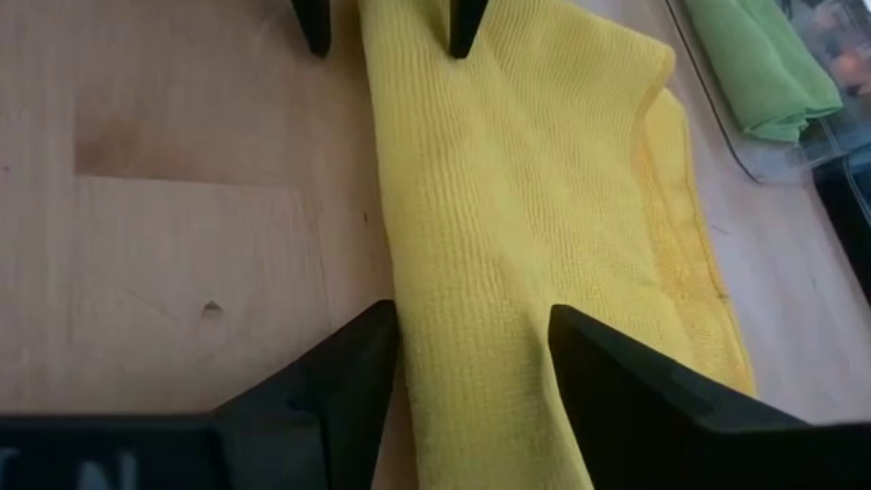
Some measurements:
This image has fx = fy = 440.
From the current fingertip position, the yellow towel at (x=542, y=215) is reached by moving 3 cm right, 1 cm up and 4 cm forward.
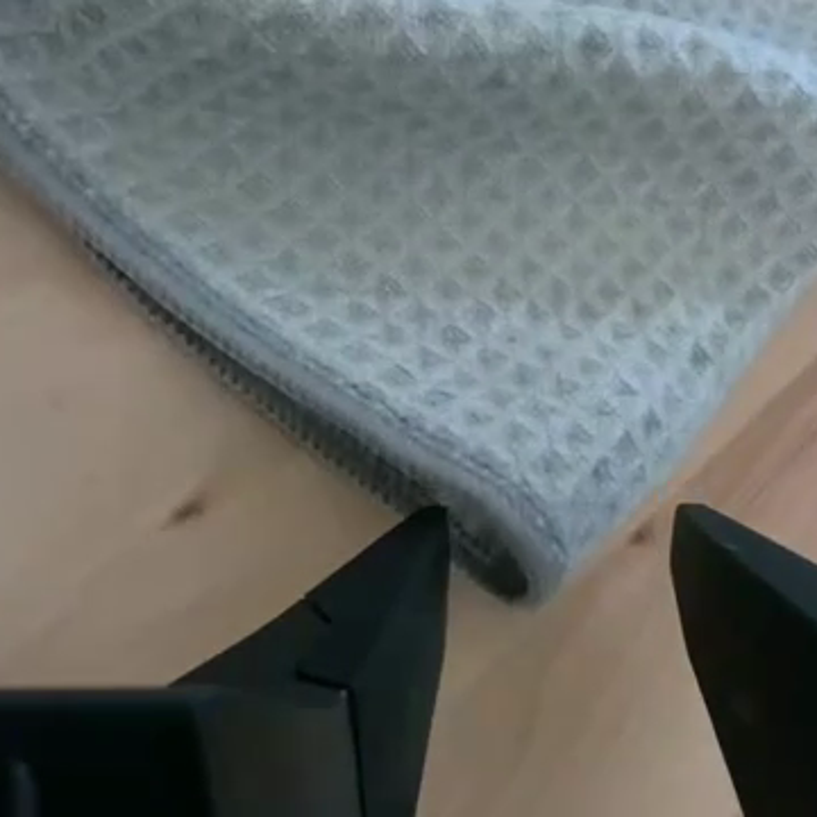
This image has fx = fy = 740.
From the current fingertip position, the grey towel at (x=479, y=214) is reached by moving 1 cm left, 4 cm up and 3 cm forward.
